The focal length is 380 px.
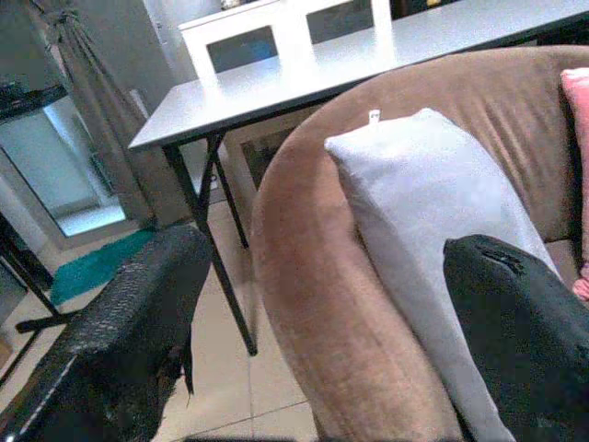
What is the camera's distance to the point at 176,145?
0.759 metres

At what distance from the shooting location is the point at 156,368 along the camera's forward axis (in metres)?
0.070

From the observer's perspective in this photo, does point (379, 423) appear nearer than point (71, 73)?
Yes

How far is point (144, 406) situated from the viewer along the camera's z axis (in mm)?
68

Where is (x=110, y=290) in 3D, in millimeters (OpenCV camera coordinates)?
(-34, 12, 67)

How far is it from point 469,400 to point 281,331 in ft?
0.647

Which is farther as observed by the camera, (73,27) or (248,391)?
(73,27)

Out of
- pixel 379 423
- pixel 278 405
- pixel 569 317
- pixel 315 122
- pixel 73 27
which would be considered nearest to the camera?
pixel 569 317

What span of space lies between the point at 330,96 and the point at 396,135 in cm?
38.3

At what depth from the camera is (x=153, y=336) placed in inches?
2.67

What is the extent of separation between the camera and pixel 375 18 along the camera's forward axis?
49.57 inches

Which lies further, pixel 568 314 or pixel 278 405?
pixel 278 405

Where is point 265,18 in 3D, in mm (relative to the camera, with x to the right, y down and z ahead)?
(-114, -657, 1210)

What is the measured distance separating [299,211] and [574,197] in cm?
51.5

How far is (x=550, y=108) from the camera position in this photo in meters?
0.626

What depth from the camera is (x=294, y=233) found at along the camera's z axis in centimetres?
42.5

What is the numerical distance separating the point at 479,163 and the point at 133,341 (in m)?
0.393

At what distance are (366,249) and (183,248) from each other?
1.185 feet

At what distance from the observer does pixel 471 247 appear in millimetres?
89

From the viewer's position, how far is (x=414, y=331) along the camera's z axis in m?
0.399

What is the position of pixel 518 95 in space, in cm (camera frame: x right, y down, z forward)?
(36.7, -21.3, 62.9)

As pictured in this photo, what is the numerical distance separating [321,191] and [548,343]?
16.01 inches

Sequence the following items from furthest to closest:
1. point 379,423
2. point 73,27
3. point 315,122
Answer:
point 73,27
point 315,122
point 379,423
